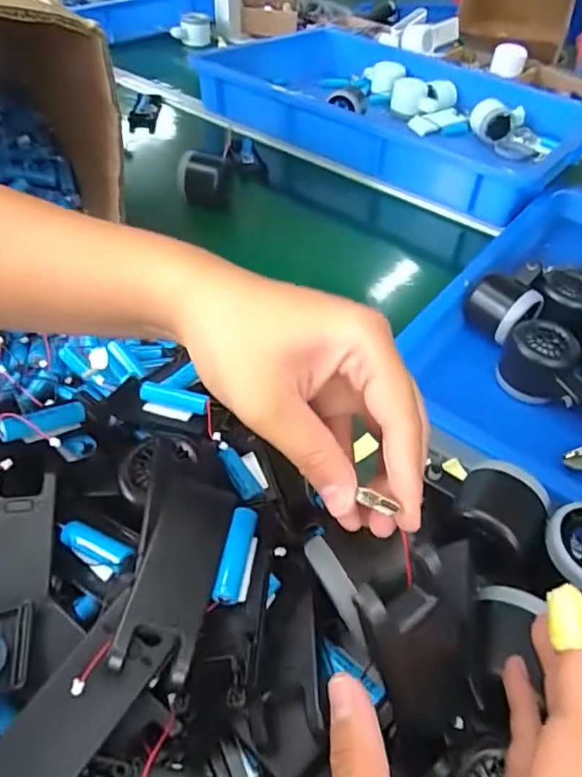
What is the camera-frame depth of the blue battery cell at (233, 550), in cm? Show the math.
Edge pixels: (251, 508), (224, 605)
Physical span across the line of sight: about 5.5 cm
Span in the image = sqrt((251 - 224)^2 + (605 - 508)^2) = 101 px
Focal length: about 540 px
Distance from the camera = focal length * physical span / span in the image = 540 * 5.5 / 101 = 29.4 cm
